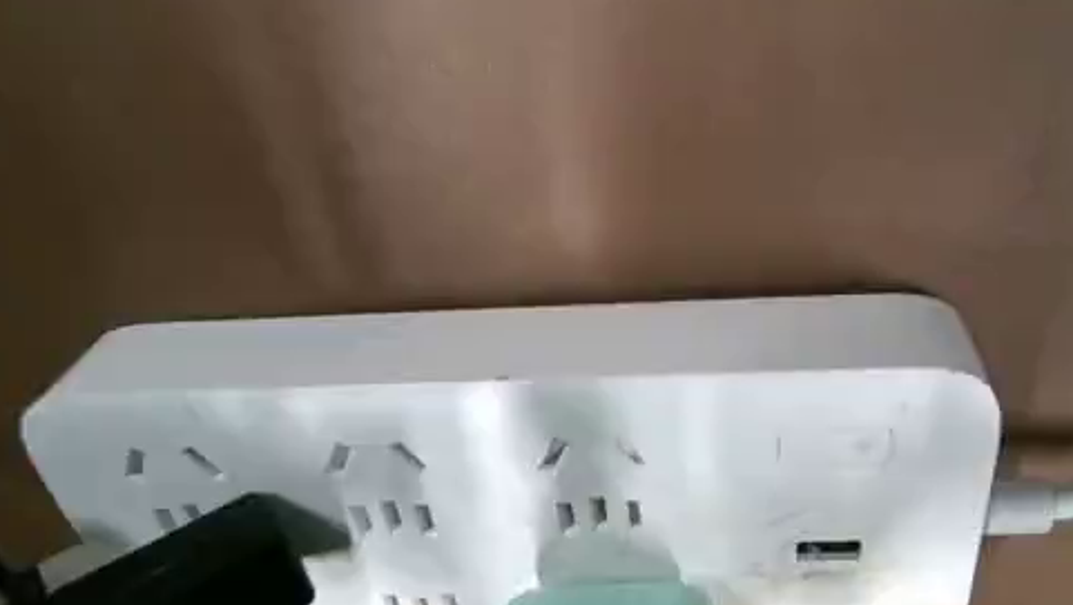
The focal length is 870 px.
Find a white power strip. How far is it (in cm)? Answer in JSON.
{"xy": [781, 452], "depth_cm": 15.4}
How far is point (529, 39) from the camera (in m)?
0.14
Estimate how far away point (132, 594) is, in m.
0.15
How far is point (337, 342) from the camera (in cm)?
16.4
